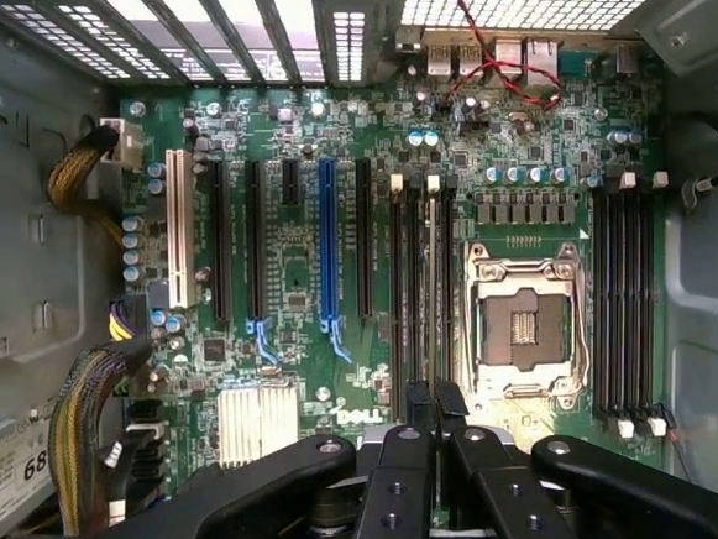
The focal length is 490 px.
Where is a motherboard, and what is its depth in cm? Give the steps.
Pixel: (334, 246)
Edge pixels: (125, 283), (661, 256)
Size in pixels = √((661 - 125)² + (283 - 256)²) = 537 px
Actual size ≈ 32.1 cm
Depth = focal length × actual size / size in pixels = 490 × 32.1 / 537 = 29.3 cm
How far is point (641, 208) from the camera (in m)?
0.30
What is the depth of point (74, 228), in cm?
24.0
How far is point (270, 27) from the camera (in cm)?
20.1
